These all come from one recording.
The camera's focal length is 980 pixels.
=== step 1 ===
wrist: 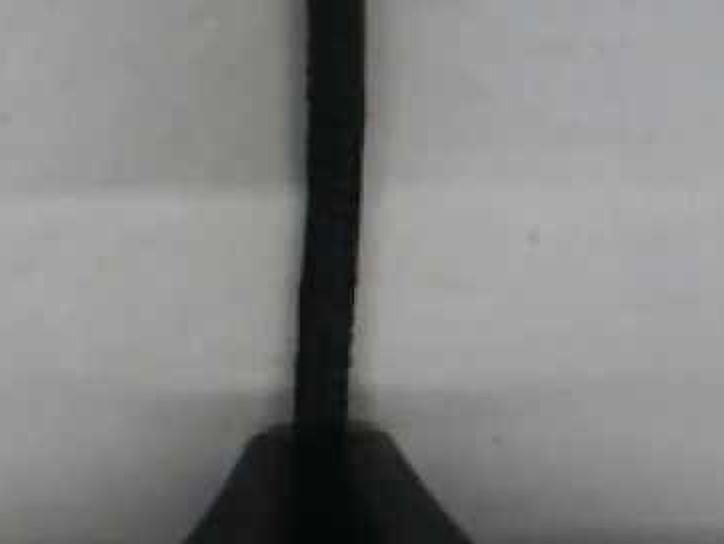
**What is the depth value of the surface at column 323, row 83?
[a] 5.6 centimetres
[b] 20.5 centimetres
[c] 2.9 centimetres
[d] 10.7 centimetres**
d

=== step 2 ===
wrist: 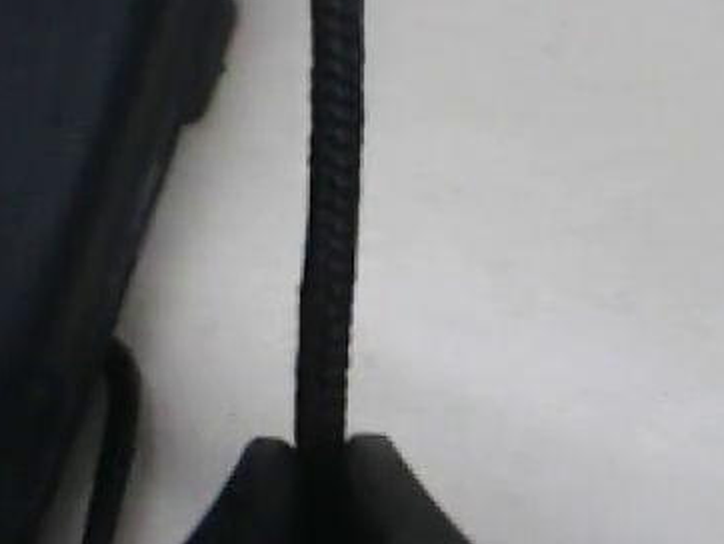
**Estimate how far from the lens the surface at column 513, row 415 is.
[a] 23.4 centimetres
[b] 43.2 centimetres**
a

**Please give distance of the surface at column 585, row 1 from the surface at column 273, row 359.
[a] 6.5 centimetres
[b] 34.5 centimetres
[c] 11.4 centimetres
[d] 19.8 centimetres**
c

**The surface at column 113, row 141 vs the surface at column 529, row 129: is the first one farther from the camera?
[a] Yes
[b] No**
b

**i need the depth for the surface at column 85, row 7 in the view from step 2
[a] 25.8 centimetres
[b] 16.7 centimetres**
b

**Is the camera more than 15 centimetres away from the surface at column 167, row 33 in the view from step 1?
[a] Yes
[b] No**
b

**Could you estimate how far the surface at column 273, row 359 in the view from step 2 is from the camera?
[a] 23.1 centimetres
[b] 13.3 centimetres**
a

